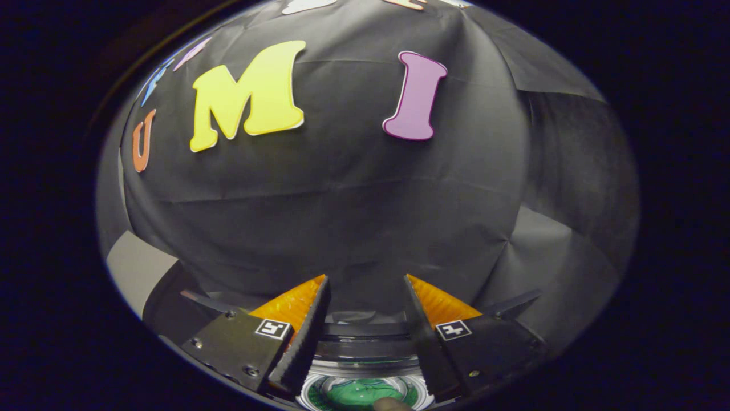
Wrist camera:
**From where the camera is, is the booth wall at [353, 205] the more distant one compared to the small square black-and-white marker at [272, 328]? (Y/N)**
Y

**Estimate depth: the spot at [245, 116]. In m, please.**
0.309 m

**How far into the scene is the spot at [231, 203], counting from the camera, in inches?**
16.8 in

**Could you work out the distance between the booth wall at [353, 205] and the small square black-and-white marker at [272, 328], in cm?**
44.2 cm

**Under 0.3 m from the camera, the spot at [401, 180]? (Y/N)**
N

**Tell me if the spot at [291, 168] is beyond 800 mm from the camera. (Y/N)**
N

